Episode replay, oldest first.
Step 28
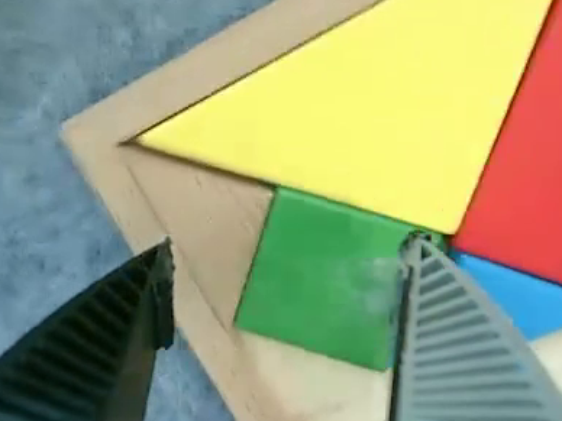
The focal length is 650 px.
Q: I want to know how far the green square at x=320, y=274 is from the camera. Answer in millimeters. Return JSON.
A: {"estimate_mm": 142}
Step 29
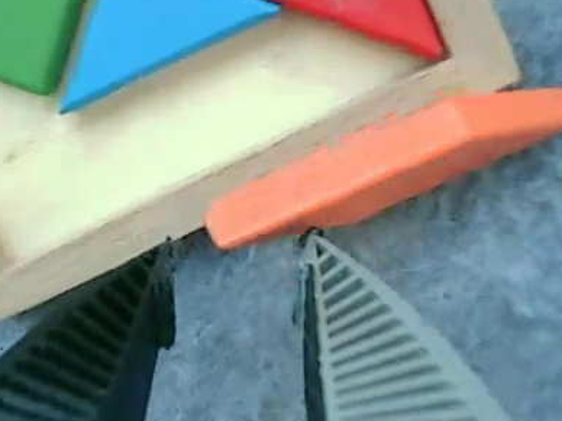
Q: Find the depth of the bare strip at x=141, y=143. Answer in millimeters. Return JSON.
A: {"estimate_mm": 136}
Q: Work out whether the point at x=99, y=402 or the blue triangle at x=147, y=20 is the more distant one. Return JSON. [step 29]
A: {"estimate": "blue triangle at x=147, y=20"}
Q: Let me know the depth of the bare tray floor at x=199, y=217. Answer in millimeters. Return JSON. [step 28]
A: {"estimate_mm": 139}
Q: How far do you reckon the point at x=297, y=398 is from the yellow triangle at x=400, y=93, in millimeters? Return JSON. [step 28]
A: {"estimate_mm": 77}
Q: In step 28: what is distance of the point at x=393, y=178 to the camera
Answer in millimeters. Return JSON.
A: {"estimate_mm": 135}
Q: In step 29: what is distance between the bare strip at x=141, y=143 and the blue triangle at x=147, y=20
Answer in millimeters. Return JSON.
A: {"estimate_mm": 26}
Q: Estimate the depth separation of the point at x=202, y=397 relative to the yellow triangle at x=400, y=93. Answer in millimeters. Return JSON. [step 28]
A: {"estimate_mm": 35}
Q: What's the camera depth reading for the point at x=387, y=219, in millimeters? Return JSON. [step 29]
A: {"estimate_mm": 142}
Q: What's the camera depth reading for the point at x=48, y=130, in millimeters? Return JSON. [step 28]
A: {"estimate_mm": 141}
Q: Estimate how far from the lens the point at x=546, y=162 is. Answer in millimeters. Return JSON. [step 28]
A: {"estimate_mm": 134}
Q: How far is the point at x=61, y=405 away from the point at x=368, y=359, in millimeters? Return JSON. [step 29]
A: {"estimate_mm": 43}
